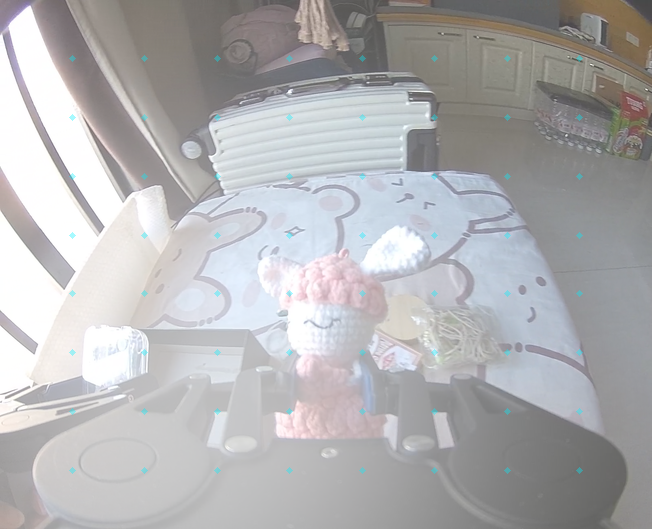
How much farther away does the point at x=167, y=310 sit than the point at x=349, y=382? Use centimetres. 33.6cm.
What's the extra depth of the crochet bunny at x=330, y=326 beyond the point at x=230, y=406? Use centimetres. 4.4cm.
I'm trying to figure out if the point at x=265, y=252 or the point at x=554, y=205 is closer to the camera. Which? The point at x=265, y=252.
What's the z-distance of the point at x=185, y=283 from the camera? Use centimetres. 47.9cm.
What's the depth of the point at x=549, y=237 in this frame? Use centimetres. 66.8cm.
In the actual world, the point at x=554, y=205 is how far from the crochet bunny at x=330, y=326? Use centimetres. 97.4cm.
